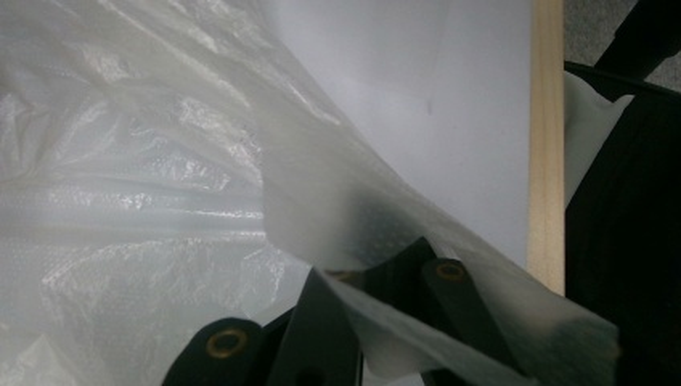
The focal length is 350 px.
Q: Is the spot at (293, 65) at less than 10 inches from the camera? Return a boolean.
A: true
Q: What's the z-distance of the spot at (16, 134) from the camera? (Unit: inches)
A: about 4.5 inches
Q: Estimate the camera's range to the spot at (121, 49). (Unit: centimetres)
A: about 11.3 centimetres
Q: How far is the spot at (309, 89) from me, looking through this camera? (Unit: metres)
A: about 0.112 metres
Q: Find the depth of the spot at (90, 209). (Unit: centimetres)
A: about 11.6 centimetres
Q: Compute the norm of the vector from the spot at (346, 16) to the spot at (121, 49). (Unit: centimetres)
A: about 8.0 centimetres
